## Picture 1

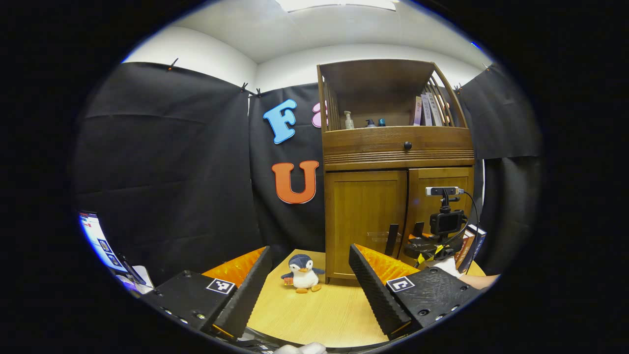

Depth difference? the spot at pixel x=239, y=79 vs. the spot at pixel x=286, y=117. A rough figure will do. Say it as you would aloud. Eight inches.
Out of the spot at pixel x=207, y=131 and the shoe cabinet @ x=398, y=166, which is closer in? The shoe cabinet @ x=398, y=166.
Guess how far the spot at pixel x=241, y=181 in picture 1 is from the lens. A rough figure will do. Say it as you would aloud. Thirty-five inches.
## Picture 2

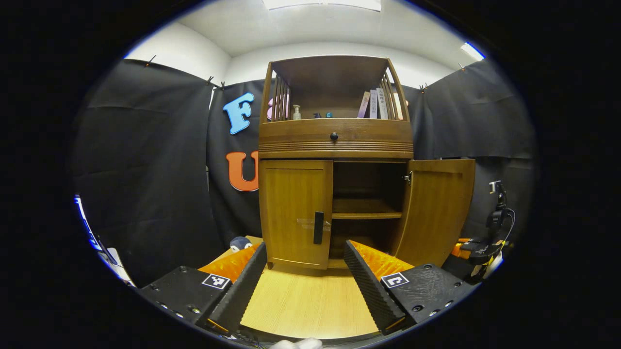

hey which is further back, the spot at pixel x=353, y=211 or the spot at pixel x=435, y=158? The spot at pixel x=435, y=158.
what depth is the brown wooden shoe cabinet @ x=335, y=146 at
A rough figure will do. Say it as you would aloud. Nineteen inches.
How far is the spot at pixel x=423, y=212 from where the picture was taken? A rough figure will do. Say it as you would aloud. Fourteen inches.
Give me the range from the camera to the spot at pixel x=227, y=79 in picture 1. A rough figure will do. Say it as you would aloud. Forty-two inches.
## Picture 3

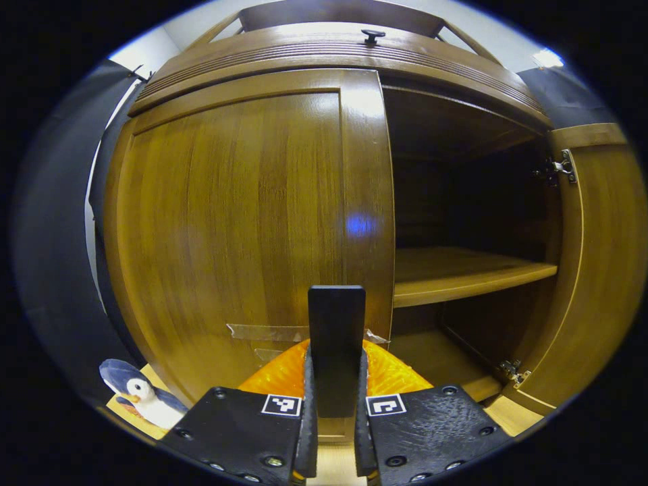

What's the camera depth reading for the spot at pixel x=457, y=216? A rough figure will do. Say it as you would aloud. Seventeen inches.
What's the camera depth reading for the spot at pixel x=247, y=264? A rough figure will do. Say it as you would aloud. Six inches.
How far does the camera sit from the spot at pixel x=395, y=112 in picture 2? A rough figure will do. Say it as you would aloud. Twenty-one inches.
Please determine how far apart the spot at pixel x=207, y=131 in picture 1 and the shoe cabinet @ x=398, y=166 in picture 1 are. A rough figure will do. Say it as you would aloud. Thirty-seven inches.
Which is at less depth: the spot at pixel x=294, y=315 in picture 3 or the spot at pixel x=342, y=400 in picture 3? The spot at pixel x=342, y=400 in picture 3.
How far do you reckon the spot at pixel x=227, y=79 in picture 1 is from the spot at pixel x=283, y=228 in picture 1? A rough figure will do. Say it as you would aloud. Sixty-three inches.
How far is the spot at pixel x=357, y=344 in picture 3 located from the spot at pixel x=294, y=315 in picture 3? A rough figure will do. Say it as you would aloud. Two inches.
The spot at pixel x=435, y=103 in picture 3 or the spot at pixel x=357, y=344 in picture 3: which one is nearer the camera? The spot at pixel x=357, y=344 in picture 3.
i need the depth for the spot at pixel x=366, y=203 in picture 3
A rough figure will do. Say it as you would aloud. Five inches.
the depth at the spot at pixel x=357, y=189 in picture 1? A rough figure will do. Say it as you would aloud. Nineteen inches.
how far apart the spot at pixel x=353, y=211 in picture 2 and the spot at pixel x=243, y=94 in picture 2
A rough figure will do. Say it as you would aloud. Forty-five inches.
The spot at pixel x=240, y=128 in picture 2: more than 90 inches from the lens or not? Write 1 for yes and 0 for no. 0
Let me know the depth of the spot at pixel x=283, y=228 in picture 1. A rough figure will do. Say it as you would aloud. Forty inches.
